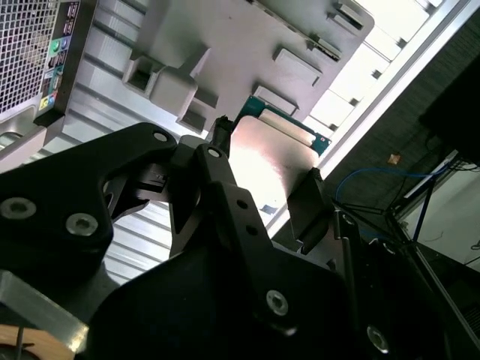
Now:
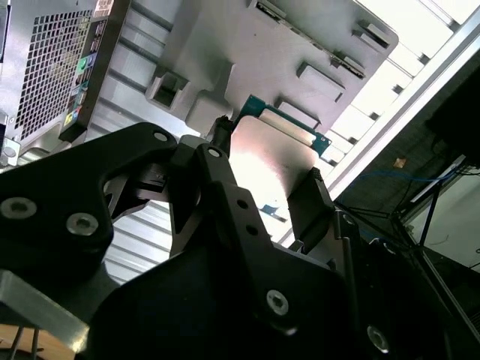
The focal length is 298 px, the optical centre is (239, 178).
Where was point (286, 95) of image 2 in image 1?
[264, 80]
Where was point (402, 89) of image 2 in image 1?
[380, 74]
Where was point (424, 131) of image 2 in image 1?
[418, 127]
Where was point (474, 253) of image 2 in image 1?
[469, 249]
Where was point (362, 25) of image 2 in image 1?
[336, 6]
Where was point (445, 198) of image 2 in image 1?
[440, 194]
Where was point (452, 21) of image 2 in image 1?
[428, 4]
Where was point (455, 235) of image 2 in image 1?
[450, 231]
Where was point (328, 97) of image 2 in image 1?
[305, 82]
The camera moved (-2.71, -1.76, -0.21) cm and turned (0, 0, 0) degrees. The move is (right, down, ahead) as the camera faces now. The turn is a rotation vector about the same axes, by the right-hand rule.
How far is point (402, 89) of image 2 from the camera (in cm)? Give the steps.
Same point in image 1: (380, 74)
Lens distortion: small
Corrected for the turn = (380, 74) rotated by (0, 0, 0) degrees = (380, 74)
Disparity in x = 380 - 402 = -22 px
Pixels from centre = 380 - 239 = 141 px
Depth = (focal length * move right - pixels from centre * move ahead) / disparity = (298 * (-2.71) - 141 * (-0.21)) / (-22) = (-807.58 - (-29.61)) / (-22) = -777.97 / (-22) = 35.4 cm
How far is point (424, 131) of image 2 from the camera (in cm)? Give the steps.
Same point in image 1: (418, 127)
Lens distortion: small
Corrected for the turn = (418, 127) rotated by (0, 0, 0) degrees = (418, 127)
Disparity in x = 418 - 424 = -6 px, too small to triangulate
Depth: about 125.4 cm
